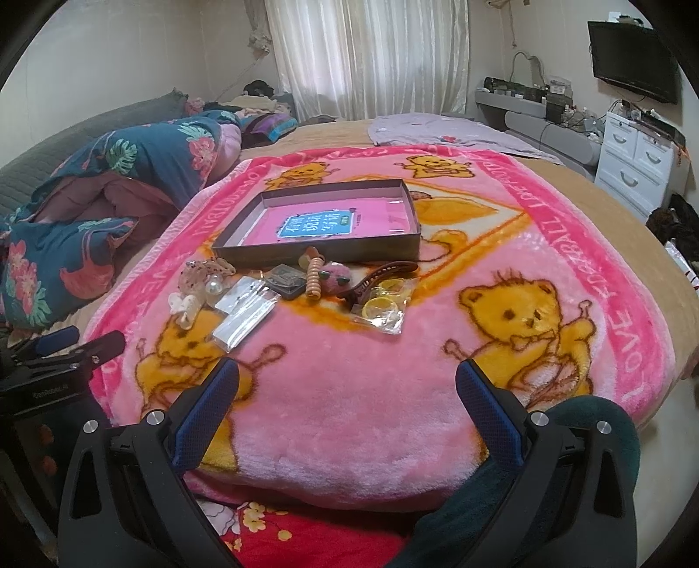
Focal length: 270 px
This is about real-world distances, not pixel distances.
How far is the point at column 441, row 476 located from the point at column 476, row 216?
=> Looks like 407 millimetres.
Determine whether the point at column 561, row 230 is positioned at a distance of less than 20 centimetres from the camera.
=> No.
